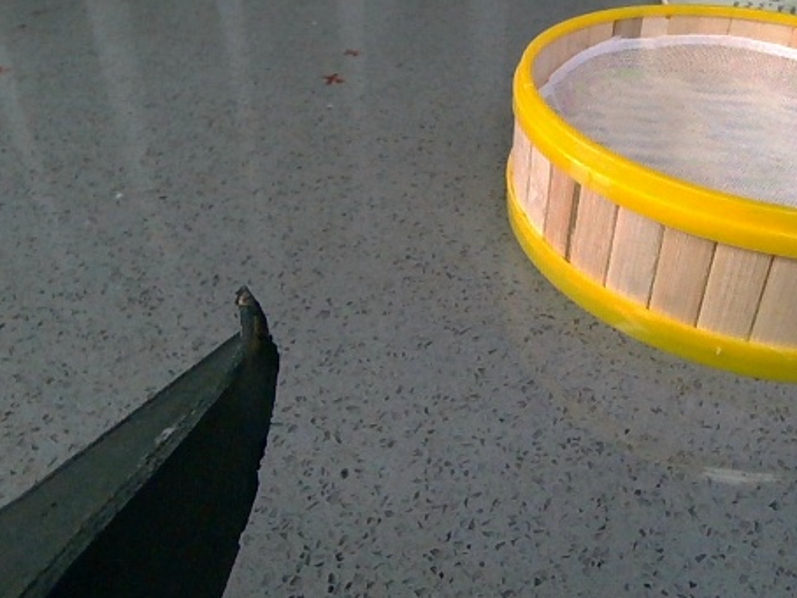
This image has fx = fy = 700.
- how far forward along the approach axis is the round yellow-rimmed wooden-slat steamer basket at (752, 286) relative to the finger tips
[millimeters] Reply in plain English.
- The forward distance from the fingertips along the gripper's pointing direction to the round yellow-rimmed wooden-slat steamer basket is 104 millimetres.
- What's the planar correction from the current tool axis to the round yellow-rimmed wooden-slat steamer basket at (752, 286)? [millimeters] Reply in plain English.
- In the gripper's own frame, pointing the fingers straight at the round yellow-rimmed wooden-slat steamer basket at (752, 286) calls for a shift of 73 millimetres to the right and 68 millimetres down.
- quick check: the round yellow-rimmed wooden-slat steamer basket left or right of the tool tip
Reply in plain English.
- With respect to the fingers, the round yellow-rimmed wooden-slat steamer basket is located on the right.
